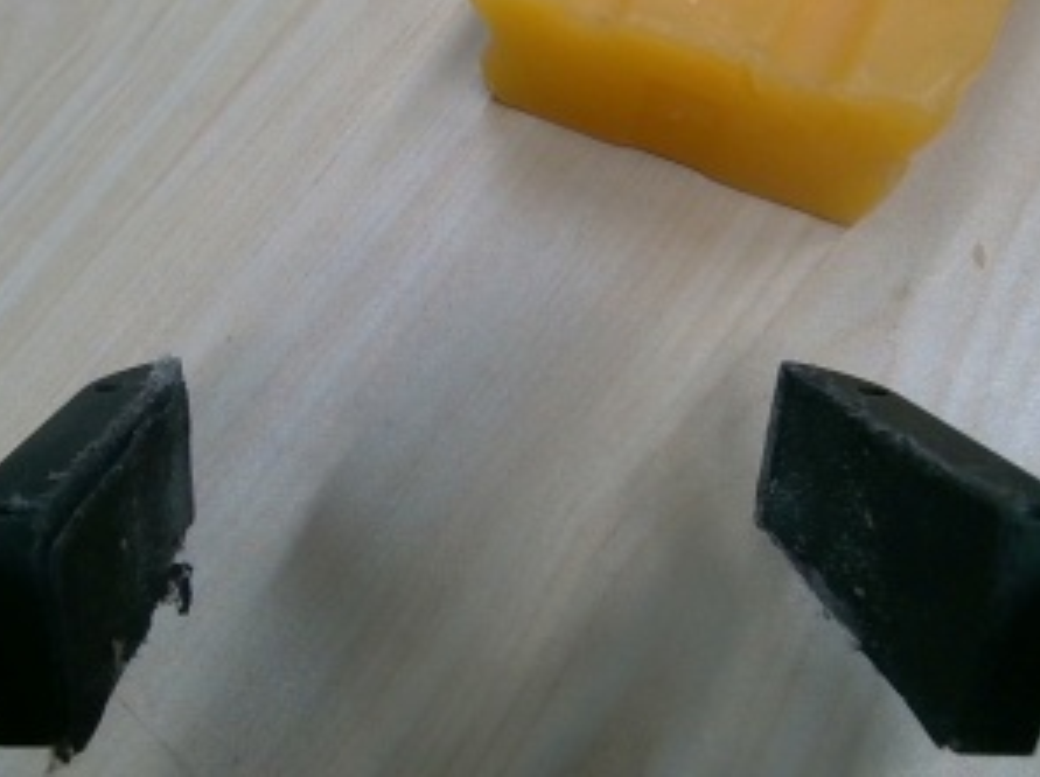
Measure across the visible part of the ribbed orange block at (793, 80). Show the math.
True span ≈ 7.1 cm
Edges: (488, 80), (971, 80)
Apparent span = 971 - 488 = 483 px
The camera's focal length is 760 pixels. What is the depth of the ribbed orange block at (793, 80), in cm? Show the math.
Distance = focal length × true span / apparent span = 760 × 7.1 / 483 = 11.2 cm
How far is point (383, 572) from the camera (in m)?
0.121
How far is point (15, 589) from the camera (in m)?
0.063
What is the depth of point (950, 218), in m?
0.123
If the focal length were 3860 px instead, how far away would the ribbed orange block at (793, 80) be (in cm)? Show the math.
Distance = focal length × true span / apparent span = 3860 × 7.1 / 483 = 56.7 cm
